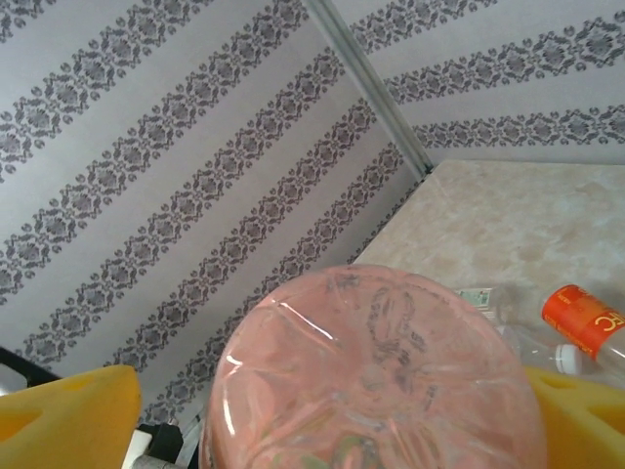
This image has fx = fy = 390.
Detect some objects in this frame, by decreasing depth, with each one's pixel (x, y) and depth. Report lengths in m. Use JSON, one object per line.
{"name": "clear plastic bottle", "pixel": [495, 303], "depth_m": 0.511}
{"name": "clear plastic bottle", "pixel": [564, 359], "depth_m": 0.419}
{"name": "bottle with orange label", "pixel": [595, 326], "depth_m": 0.408}

